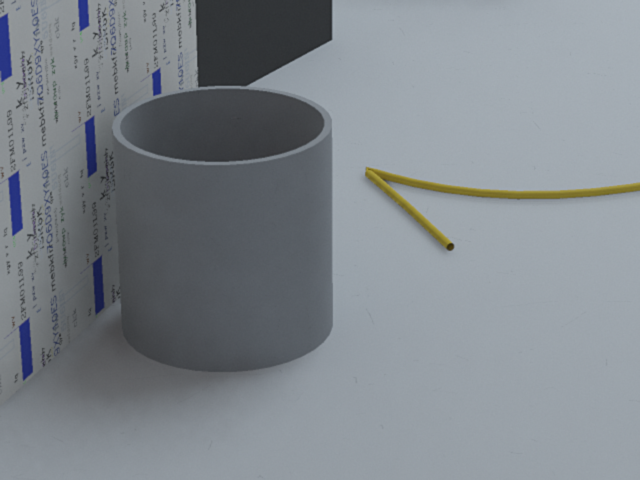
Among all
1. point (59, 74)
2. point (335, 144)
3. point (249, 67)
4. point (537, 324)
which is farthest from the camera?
point (249, 67)

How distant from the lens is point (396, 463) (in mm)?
738

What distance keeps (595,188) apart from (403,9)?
292 millimetres

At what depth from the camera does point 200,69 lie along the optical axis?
105.5 cm

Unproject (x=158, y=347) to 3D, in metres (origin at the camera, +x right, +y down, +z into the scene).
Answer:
(-0.063, 0.042, 0.807)

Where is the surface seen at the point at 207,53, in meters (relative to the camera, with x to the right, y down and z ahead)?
(-0.057, -0.095, 1.057)

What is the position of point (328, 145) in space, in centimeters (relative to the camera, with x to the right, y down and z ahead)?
(0.3, -3.6, 79.7)

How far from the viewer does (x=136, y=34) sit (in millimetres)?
840

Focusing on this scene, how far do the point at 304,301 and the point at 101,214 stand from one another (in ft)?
0.31

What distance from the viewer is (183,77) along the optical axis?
88.9 centimetres

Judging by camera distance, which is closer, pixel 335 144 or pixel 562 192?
pixel 562 192

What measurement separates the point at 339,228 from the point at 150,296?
0.489 ft

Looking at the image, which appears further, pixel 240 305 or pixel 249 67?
pixel 249 67

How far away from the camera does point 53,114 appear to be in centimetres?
78.2

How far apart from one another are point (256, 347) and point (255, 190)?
0.215 ft

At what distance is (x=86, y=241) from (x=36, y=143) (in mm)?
64

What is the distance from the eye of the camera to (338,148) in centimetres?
101.5

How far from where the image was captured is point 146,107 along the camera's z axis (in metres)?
0.83

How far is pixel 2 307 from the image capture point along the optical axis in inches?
30.19

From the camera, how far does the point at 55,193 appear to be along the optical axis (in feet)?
2.60

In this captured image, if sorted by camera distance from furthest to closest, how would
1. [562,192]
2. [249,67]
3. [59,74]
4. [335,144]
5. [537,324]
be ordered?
[249,67] → [335,144] → [562,192] → [537,324] → [59,74]

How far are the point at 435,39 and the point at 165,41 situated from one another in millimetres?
327

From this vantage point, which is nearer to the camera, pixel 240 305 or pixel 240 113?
pixel 240 305
